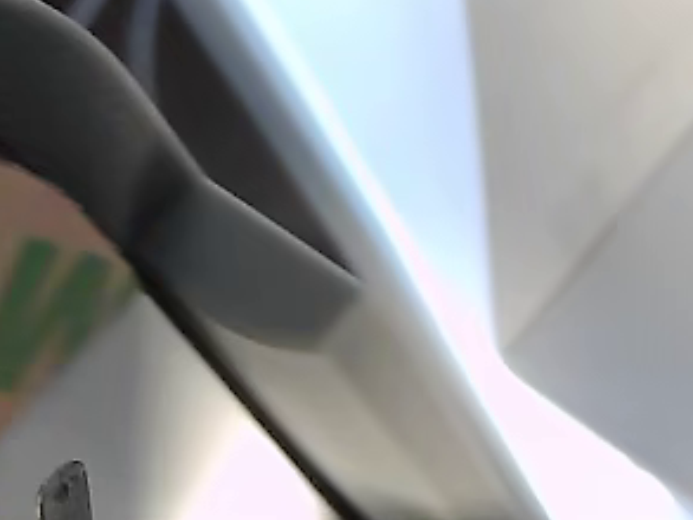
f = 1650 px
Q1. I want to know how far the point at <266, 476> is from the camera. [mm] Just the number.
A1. 148

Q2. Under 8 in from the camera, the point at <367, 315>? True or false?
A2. True

